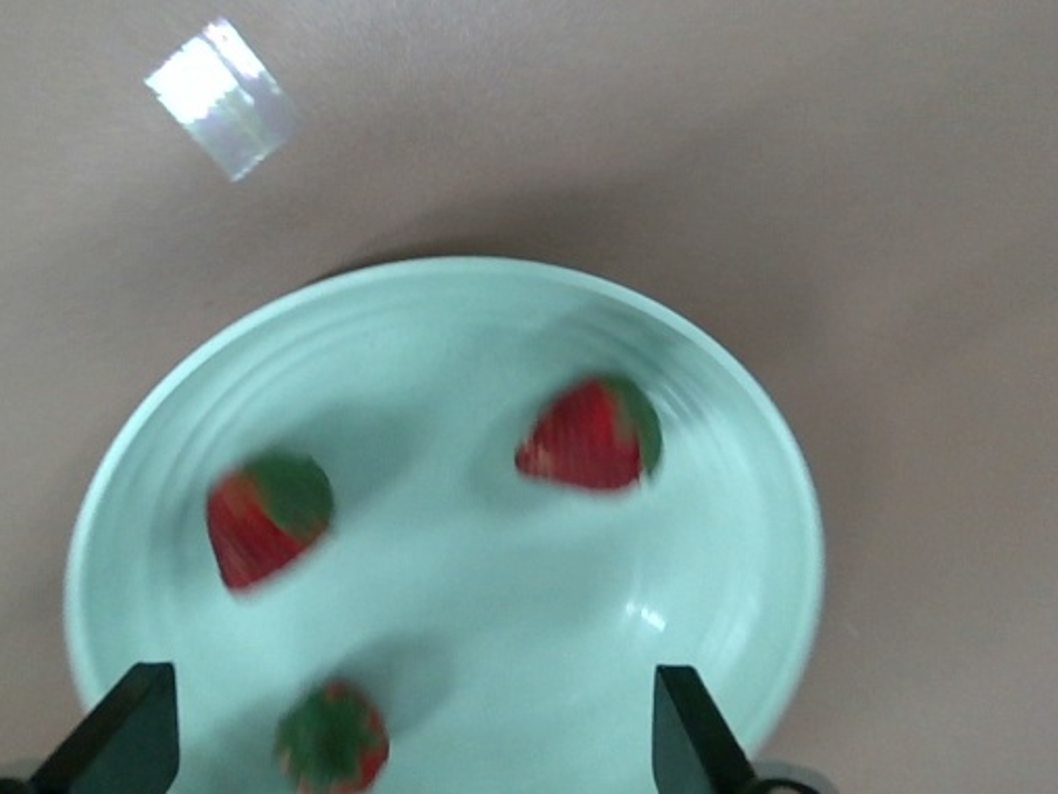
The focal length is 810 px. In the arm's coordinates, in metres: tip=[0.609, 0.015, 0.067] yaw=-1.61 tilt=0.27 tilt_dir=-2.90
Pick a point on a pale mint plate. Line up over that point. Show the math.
Pale mint plate: pixel (759, 494)
Going straight down, the gripper lands at: (412, 517)
Offset right in the picture ≈ 0.096 m
Offset up in the picture ≈ 0.007 m
Picture right, in the arm's axes = (cos(yaw), sin(yaw)) = (cos(-1.61), sin(-1.61)) = (-0.039, -0.999)
Picture up, in the arm's axes = (-sin(yaw), cos(yaw)) = (0.999, -0.039)
Move = offset right × picture right + offset up × picture up = 0.096 × (-0.039, -0.999) + 0.007 × (0.999, -0.039) = (0.003, -0.096) m
New position = tip + move = (0.609, 0.015) + (0.003, -0.096) = (0.612, -0.081) m
Length of the move = √(0.003² + (-0.096)²) = 0.096 m
Lined up before the move (within 0.02 m)? 0.096 ≥ 0.02, so no
